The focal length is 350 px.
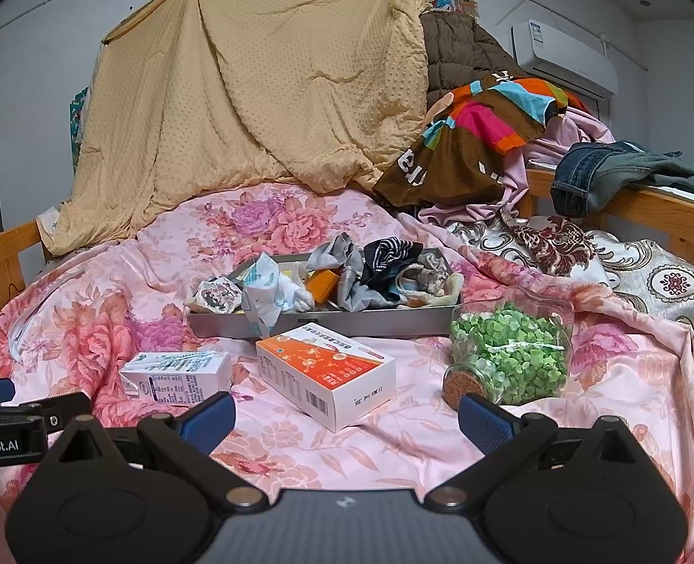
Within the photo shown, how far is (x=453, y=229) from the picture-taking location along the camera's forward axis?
71.0 centimetres

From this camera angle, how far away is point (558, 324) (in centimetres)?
30.3

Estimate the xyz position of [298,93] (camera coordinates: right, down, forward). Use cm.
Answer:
(-16.0, -63.4, 103.9)

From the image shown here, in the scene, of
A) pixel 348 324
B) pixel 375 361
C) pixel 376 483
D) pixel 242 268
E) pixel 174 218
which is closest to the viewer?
pixel 376 483

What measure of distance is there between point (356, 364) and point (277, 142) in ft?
2.641

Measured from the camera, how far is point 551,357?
0.272 m

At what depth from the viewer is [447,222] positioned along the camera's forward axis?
740 millimetres

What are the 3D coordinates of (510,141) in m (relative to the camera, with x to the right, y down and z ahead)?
(0.337, -0.298, 0.629)

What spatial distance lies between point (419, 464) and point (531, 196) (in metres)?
0.634

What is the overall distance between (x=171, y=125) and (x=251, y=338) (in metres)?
0.799

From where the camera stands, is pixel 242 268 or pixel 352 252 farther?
pixel 242 268

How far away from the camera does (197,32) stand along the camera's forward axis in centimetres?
93.5

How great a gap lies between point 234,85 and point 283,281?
86.6cm

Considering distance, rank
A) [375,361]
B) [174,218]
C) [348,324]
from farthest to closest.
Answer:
1. [174,218]
2. [348,324]
3. [375,361]

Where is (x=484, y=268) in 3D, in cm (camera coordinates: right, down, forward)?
(22.0, -2.4, 53.0)

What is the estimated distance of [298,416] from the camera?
0.952 ft

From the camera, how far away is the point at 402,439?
0.255 meters

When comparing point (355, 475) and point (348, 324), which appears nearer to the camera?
point (355, 475)

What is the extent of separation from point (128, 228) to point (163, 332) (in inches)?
20.32

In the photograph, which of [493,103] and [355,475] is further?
[493,103]

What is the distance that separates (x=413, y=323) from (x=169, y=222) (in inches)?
25.60

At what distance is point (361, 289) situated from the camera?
39.7 centimetres

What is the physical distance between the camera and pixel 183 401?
29.4 cm
